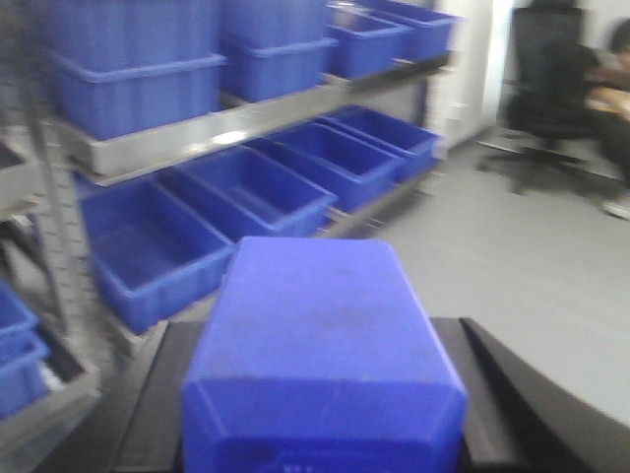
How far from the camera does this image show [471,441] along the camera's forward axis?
0.075 metres

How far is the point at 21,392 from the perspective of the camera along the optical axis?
1.102 m

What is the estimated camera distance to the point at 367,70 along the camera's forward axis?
1.848m

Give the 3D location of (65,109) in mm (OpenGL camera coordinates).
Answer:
(-563, 247, -1115)

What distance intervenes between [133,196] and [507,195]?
2.007 meters

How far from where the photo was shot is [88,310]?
1326 millimetres

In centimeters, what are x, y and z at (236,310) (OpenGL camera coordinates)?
(-1.4, -1.7, -9.0)

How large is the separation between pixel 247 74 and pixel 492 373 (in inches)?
53.71

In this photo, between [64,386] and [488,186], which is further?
[488,186]

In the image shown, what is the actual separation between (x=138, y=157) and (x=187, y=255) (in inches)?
21.82

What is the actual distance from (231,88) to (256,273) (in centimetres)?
140.9

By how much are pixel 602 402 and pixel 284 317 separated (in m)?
1.640

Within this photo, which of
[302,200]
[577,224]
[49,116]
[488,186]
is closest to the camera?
[49,116]

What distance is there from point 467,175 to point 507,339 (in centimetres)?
155.8

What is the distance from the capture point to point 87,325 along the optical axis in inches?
52.71

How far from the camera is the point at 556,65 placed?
2651mm

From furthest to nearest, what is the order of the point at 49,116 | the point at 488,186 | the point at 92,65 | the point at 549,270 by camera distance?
1. the point at 488,186
2. the point at 549,270
3. the point at 49,116
4. the point at 92,65

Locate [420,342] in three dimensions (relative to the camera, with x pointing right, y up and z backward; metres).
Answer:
(0.018, -0.020, -0.081)

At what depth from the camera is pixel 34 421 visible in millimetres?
1156

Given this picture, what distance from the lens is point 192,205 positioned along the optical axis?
5.794 feet

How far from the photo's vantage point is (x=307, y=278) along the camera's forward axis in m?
0.102

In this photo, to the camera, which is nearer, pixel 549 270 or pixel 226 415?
pixel 226 415

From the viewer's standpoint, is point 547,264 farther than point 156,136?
Yes
